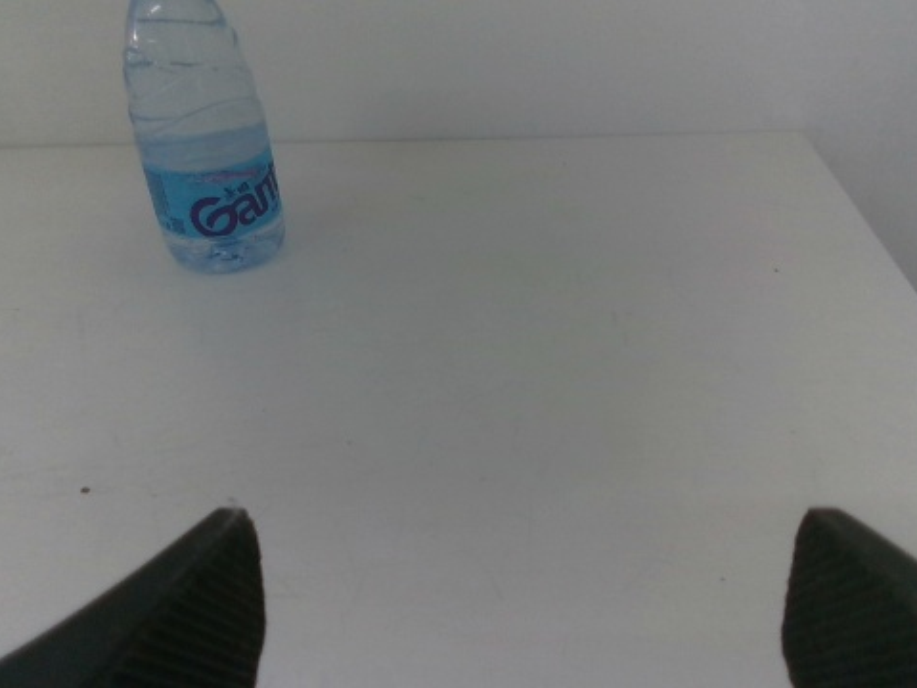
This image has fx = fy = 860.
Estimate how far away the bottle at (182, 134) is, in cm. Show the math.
True size ≈ 6.4 cm
Edge pixels: (139, 146), (263, 114)
Size in pixels = √((263 - 139)² + (146 - 114)²) = 128 px
Depth = focal length × true size / size in pixels = 860 × 6.4 / 128 = 43.0 cm
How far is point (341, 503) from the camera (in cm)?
32.9
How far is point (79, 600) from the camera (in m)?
0.293
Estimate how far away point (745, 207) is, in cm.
52.3
